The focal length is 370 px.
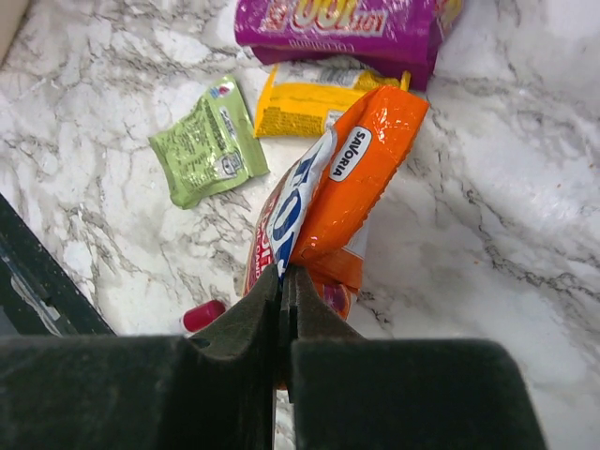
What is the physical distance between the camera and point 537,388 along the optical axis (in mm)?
217

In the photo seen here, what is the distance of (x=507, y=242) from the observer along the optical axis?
0.222m

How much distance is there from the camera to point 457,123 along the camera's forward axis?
0.234 meters

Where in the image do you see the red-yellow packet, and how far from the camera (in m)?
(356, 158), 0.144 m

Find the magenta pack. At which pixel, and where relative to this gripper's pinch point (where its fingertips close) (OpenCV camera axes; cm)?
(337, 23), offset (2.8, -13.6, 6.3)

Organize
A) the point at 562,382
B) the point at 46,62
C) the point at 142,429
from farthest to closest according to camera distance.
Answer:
the point at 46,62 → the point at 562,382 → the point at 142,429

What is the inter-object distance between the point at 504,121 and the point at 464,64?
0.147 feet

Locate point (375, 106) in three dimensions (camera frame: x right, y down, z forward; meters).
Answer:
(0.029, -0.048, 0.146)

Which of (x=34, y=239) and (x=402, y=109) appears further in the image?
(x=34, y=239)

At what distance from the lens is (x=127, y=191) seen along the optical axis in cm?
37.8

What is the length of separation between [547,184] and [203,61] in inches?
11.23

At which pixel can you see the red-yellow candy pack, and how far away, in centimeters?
(352, 178), 14.2 centimeters

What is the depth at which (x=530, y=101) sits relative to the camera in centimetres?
21.5

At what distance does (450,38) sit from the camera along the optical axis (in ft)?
0.768

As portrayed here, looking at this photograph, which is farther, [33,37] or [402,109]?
[33,37]

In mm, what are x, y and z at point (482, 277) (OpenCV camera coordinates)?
(113, 31, 229)

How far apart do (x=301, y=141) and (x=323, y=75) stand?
5.4cm

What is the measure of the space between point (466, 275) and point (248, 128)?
196 mm

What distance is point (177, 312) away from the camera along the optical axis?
13.75 inches

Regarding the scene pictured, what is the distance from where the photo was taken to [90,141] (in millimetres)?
404
